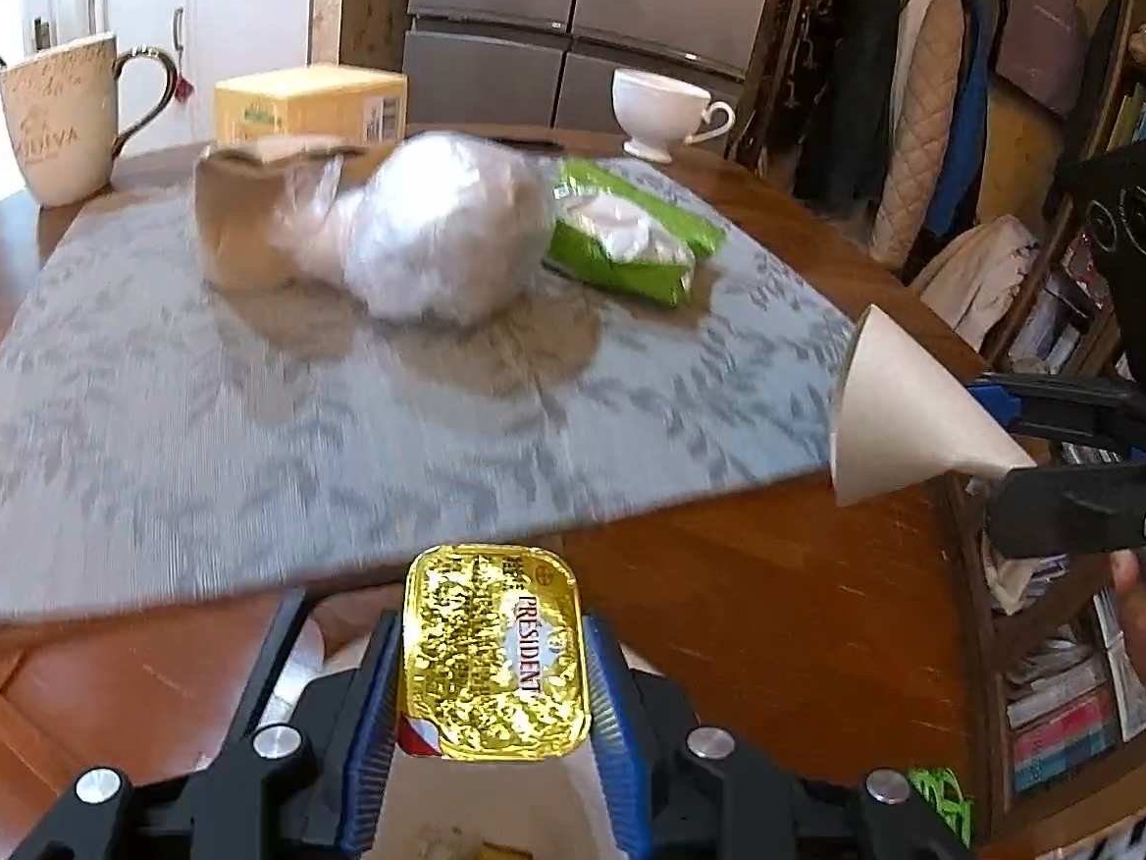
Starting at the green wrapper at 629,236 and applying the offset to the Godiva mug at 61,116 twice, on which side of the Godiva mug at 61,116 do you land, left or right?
Left

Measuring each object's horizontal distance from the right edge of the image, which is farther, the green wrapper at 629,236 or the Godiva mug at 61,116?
The Godiva mug

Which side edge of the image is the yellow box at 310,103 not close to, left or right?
Right

